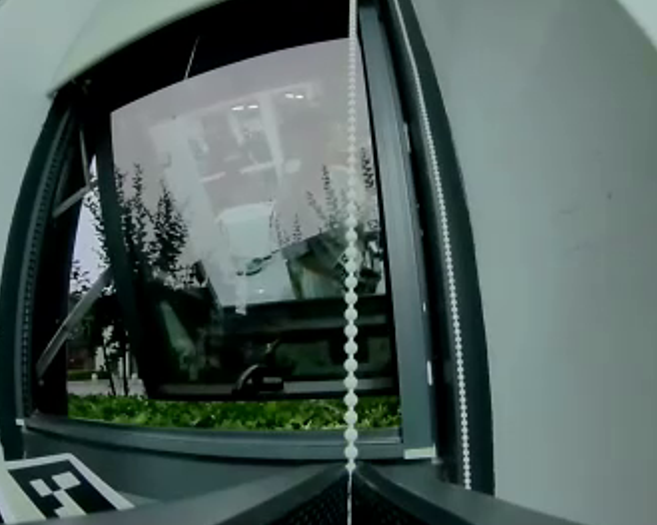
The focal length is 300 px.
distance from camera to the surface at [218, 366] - 0.656 m
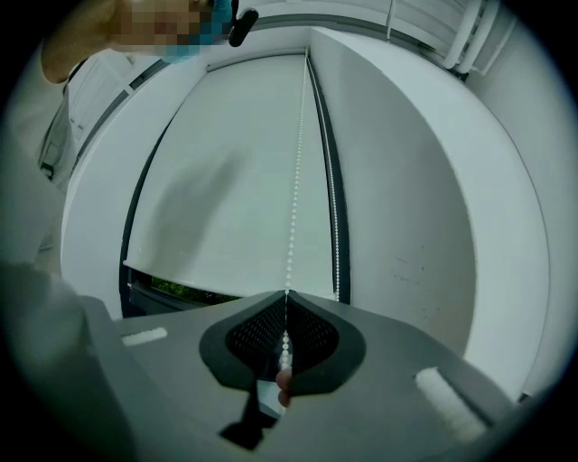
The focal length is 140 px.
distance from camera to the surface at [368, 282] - 0.182 m
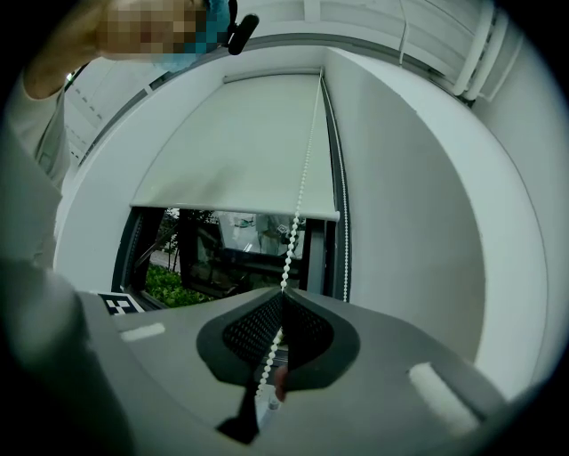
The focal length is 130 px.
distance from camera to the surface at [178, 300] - 0.632 m
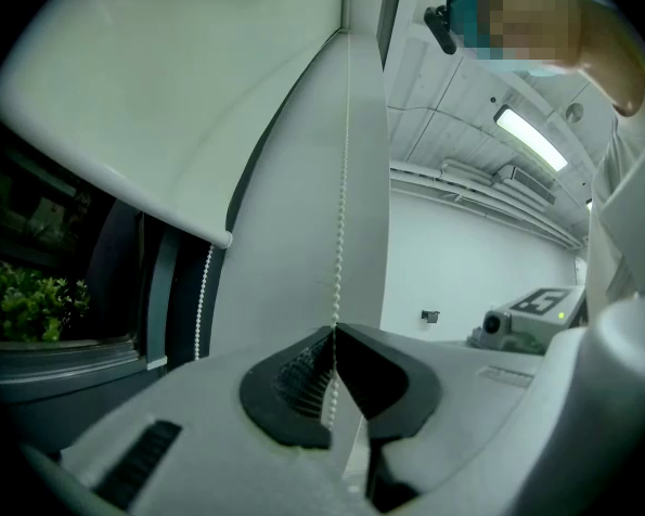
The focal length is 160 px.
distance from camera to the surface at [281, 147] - 0.251 m
